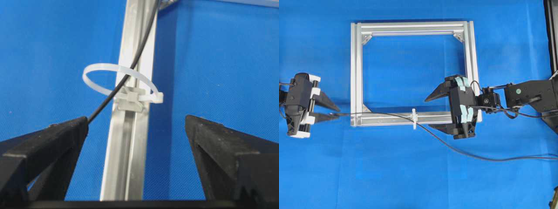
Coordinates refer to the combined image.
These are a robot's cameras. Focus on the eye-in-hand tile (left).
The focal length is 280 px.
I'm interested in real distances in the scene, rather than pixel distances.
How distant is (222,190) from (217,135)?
0.086 feet

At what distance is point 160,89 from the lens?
263mm

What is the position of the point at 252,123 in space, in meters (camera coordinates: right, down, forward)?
(0.102, 0.014, 0.253)

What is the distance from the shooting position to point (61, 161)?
0.13 m

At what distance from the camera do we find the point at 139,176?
8.14 inches

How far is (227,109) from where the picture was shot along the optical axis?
25.8 centimetres

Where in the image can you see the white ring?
(120, 83)

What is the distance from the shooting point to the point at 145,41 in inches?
9.95

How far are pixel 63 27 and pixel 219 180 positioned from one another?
230 mm

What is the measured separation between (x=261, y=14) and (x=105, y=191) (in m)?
0.24

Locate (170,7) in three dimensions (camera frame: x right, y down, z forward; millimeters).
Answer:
(35, -108, 303)

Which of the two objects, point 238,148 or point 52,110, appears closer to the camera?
point 238,148

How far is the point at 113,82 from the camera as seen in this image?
264mm

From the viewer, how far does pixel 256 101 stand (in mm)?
262

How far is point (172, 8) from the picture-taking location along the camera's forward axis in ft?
0.99

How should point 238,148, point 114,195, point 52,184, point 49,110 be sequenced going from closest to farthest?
point 238,148 → point 52,184 → point 114,195 → point 49,110

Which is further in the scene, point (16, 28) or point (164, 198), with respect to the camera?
point (16, 28)

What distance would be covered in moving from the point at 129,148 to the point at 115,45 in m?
0.11
